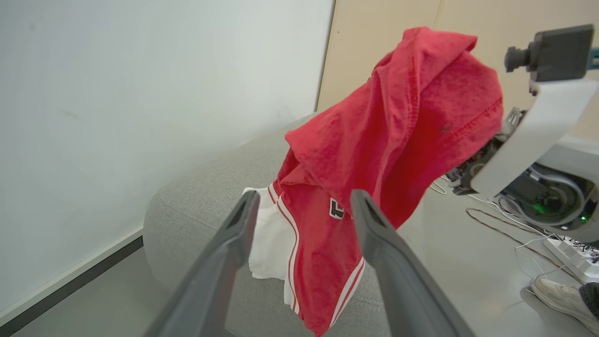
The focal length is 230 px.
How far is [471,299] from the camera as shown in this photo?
2.668 ft

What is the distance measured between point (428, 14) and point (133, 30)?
134.5cm

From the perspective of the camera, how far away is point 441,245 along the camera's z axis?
1.043 metres

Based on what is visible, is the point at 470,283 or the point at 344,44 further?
the point at 344,44

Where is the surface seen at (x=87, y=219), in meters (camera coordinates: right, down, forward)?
(-0.535, 0.105, 0.554)

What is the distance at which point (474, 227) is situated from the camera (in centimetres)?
118.9

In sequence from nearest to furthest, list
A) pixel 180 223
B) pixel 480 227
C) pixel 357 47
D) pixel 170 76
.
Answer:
pixel 180 223
pixel 170 76
pixel 480 227
pixel 357 47

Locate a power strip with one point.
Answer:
(568, 254)

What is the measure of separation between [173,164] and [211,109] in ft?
0.759

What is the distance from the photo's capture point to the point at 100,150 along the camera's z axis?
53.3 cm

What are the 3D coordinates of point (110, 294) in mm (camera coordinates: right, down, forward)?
(-503, 310, 582)

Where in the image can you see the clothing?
(398, 141)

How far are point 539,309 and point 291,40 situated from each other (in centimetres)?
154.3

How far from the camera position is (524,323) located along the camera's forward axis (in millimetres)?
742

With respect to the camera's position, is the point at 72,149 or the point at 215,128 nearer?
the point at 72,149

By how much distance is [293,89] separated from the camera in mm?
1325

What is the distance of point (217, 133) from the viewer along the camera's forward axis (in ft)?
2.901

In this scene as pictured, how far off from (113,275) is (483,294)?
125.2cm

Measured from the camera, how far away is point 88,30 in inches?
17.23
